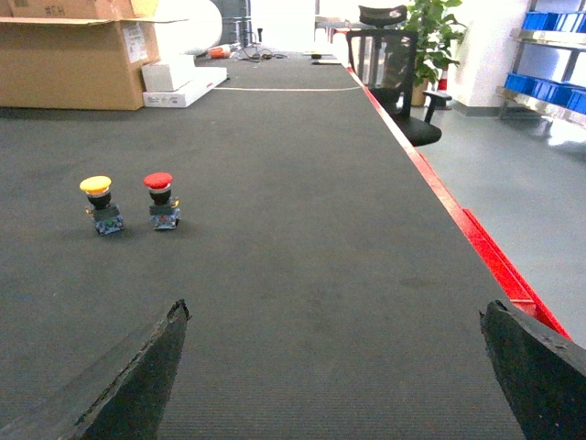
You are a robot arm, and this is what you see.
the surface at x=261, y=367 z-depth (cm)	34.1
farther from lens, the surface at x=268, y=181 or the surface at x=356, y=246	surface at x=268, y=181
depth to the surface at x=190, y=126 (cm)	100.4
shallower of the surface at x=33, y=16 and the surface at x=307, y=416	surface at x=307, y=416
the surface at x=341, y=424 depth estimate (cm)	29.8
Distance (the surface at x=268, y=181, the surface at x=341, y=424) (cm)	47.9
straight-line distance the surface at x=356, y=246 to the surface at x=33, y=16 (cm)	115.7
